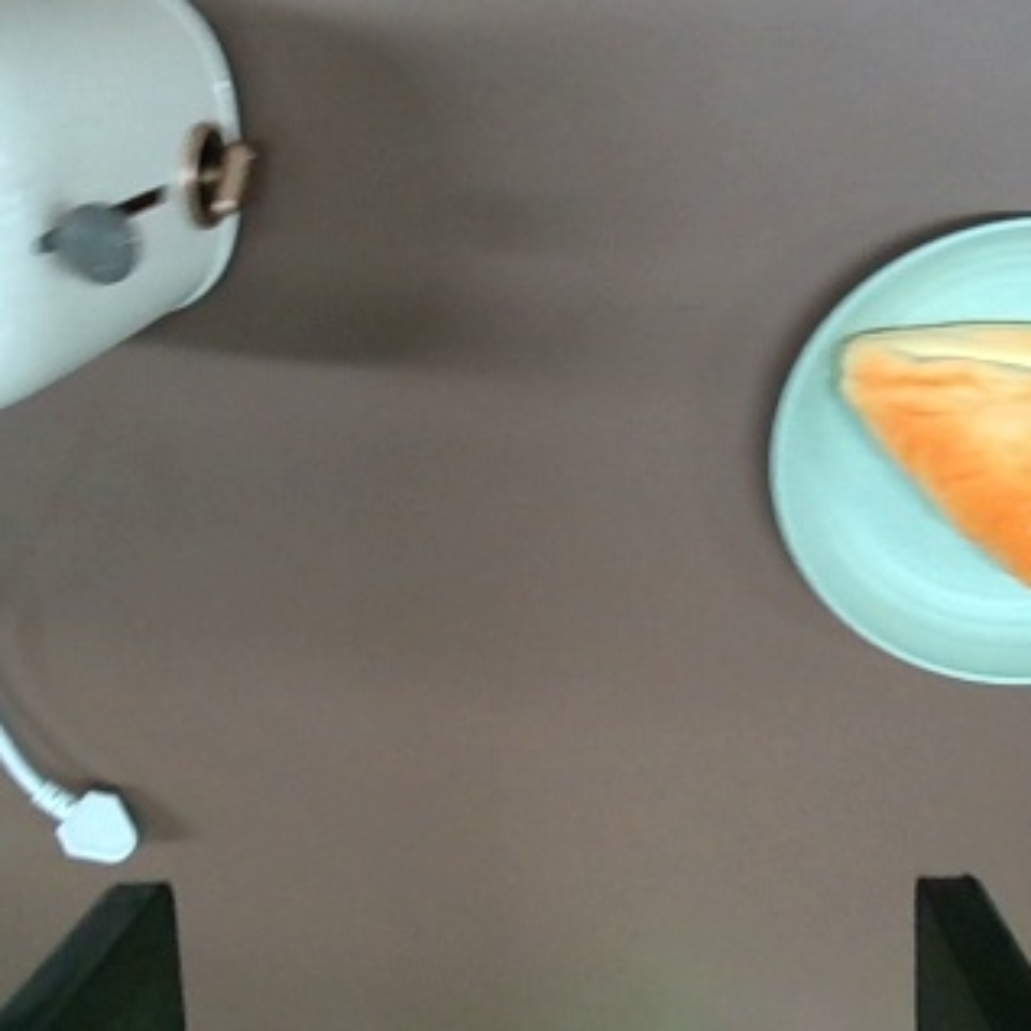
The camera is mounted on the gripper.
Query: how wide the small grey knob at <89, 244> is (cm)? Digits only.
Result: 2.5
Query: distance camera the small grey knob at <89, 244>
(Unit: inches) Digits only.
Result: 14.4
